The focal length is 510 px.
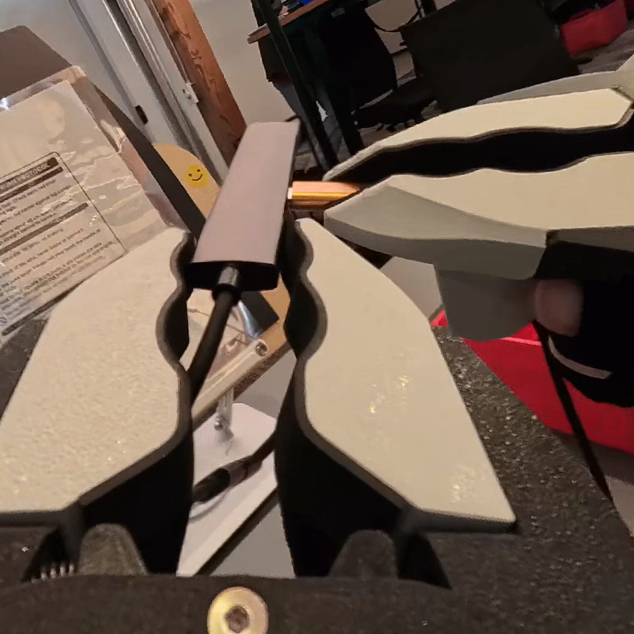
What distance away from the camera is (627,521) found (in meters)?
0.39

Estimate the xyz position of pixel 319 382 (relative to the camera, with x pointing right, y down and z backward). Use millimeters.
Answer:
(-1, 10, -83)

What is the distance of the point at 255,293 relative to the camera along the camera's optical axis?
0.49m

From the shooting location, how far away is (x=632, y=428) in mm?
403

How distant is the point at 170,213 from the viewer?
45.3 centimetres

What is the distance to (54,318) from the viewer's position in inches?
3.44

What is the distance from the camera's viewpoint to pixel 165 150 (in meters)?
0.47

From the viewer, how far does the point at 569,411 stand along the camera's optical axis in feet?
0.95

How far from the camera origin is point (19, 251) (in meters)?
0.38

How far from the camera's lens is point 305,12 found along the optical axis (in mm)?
2266
